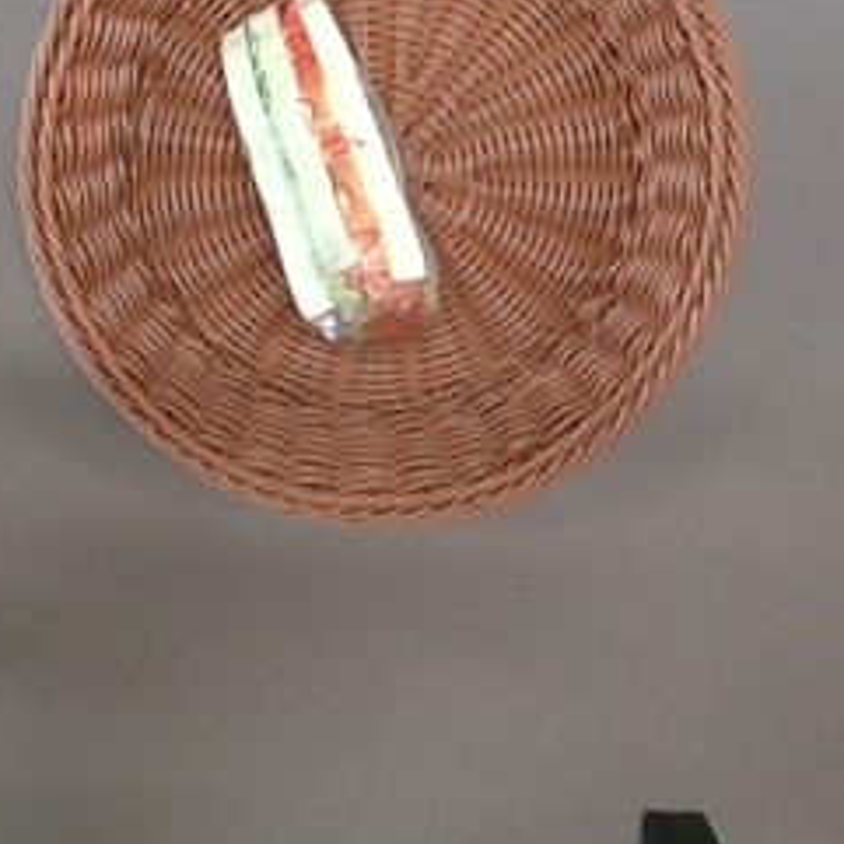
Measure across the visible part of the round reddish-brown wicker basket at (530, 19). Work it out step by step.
Actual size ≈ 28.9 cm
Opposite edges: (22, 155), (744, 155)
Apparent size = 744 - 22 = 722 px
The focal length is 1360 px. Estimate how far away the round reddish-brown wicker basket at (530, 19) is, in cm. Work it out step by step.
Distance = focal length * actual size / apparent size = 1360 * 28.9 / 722 = 54.4 cm
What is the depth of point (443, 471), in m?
0.59
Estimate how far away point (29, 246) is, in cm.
55.7
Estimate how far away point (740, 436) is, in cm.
63.0
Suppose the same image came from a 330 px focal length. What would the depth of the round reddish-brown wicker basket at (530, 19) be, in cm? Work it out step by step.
Distance = focal length * actual size / apparent size = 330 * 28.9 / 722 = 13.2 cm
